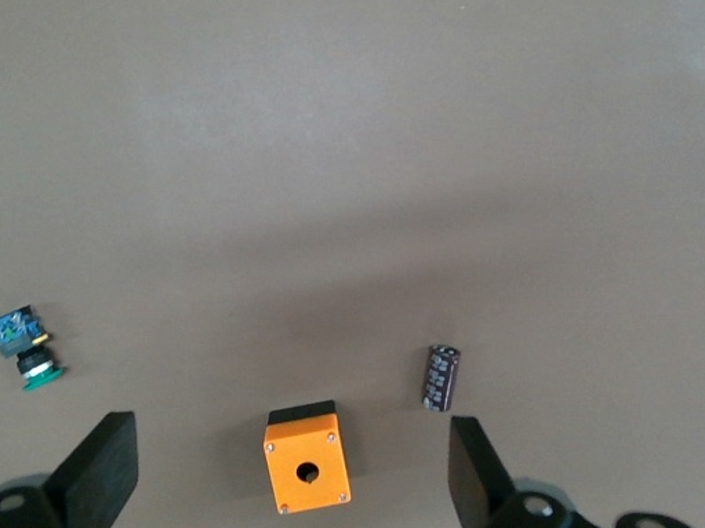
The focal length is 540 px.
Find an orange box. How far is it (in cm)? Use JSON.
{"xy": [306, 461], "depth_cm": 50.7}
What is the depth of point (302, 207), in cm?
53.3
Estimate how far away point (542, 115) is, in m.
0.53
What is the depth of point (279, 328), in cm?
55.1
